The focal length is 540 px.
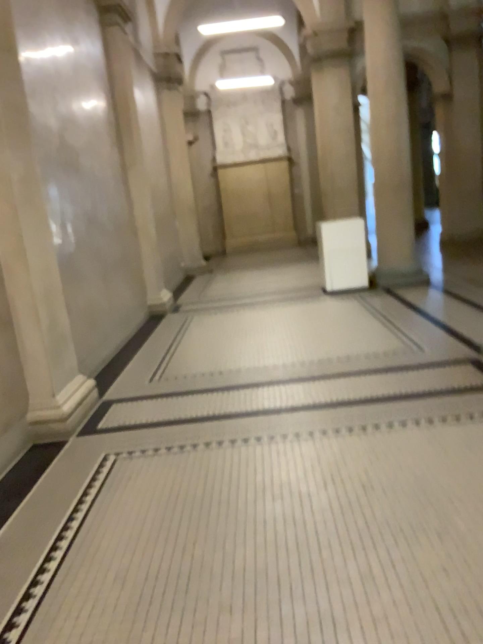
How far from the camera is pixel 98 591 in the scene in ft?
7.07

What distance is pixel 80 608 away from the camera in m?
2.07

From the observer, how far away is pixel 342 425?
340 cm

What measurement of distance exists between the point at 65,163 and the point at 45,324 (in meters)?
1.85

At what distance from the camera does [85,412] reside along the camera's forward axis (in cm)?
418

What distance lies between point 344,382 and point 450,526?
6.38ft

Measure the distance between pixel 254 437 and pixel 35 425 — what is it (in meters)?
1.47

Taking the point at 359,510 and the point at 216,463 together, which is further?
the point at 216,463

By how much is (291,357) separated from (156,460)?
6.61 ft

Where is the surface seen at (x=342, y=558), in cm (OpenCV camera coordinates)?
(40, 95, 217)

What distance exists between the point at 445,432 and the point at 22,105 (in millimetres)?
3398

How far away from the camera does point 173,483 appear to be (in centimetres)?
294

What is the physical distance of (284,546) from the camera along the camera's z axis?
7.52ft

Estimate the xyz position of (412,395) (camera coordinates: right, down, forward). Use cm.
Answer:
(117, 52, 376)

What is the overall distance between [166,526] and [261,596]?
2.24 feet

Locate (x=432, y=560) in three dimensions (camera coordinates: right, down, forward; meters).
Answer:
(0.73, 0.93, 2.09)

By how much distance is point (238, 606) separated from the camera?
6.51 ft

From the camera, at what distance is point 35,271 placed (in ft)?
12.0

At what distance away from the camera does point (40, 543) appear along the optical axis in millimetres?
2502
